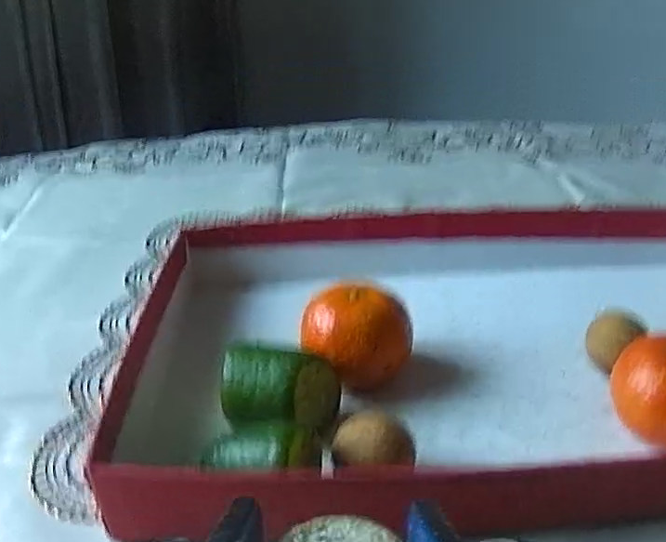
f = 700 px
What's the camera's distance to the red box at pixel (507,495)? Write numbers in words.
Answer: nineteen centimetres
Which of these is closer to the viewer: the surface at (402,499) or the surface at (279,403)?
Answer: the surface at (402,499)
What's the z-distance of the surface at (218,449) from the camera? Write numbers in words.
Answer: twenty-one centimetres
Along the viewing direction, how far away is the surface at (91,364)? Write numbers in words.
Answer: thirty centimetres
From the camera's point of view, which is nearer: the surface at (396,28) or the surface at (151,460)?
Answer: the surface at (151,460)
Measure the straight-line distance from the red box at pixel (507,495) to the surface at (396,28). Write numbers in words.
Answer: one hundred sixteen centimetres
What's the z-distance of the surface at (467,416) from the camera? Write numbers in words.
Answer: twenty-six centimetres
